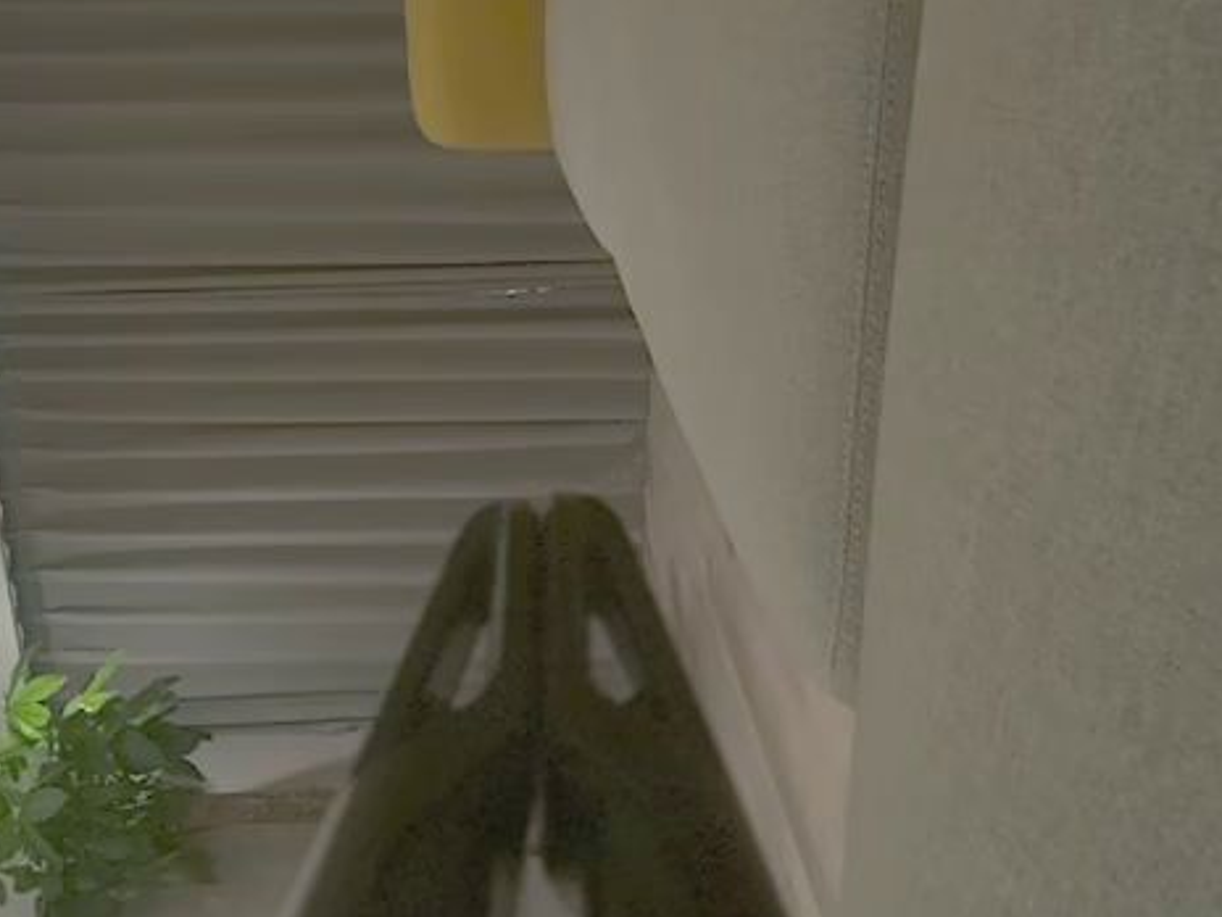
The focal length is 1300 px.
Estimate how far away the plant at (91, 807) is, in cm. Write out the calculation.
True size: about 64.2 cm
Endpoints: (6, 701), (155, 886)
Apparent size = sqrt((155 - 6)^2 + (886 - 701)^2) = 238 px
Distance from the camera = focal length * true size / apparent size = 1300 * 64.2 / 238 = 350.7 cm
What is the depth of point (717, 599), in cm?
286.5
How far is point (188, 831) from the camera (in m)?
3.622
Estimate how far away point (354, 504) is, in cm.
407.5
